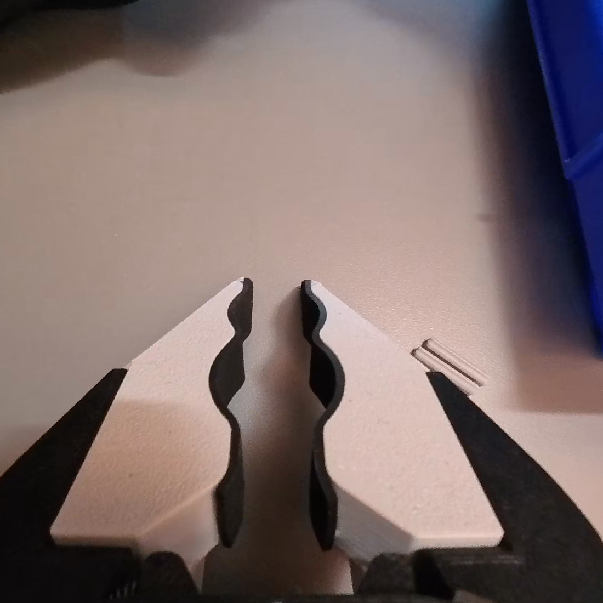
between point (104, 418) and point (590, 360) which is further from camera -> point (590, 360)
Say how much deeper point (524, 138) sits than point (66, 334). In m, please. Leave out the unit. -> 0.043
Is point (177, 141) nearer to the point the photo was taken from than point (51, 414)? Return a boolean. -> False
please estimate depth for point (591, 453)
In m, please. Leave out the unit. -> 0.147
